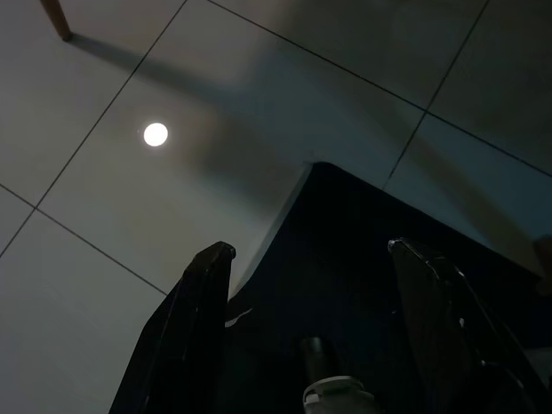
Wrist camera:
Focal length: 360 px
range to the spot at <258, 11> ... 0.79 metres
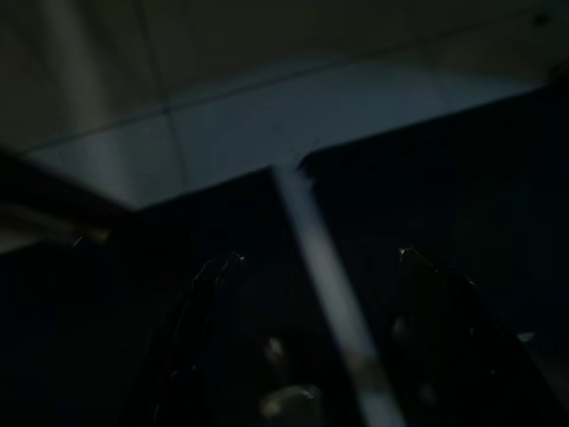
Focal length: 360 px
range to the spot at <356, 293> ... 0.69 metres
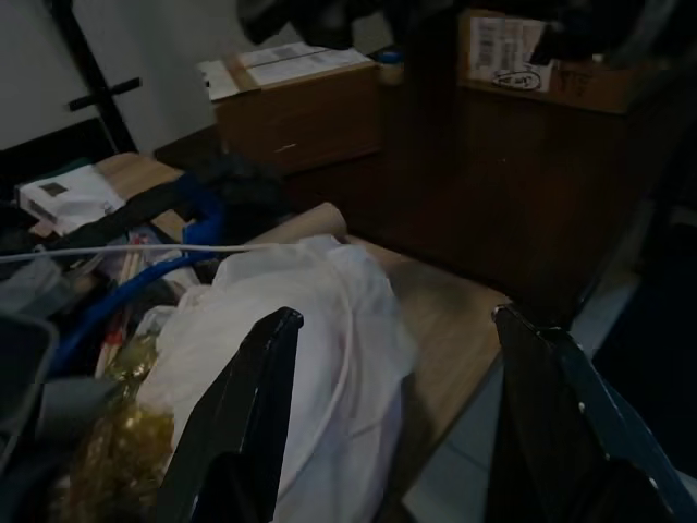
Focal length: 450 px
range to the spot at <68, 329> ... 0.24 metres
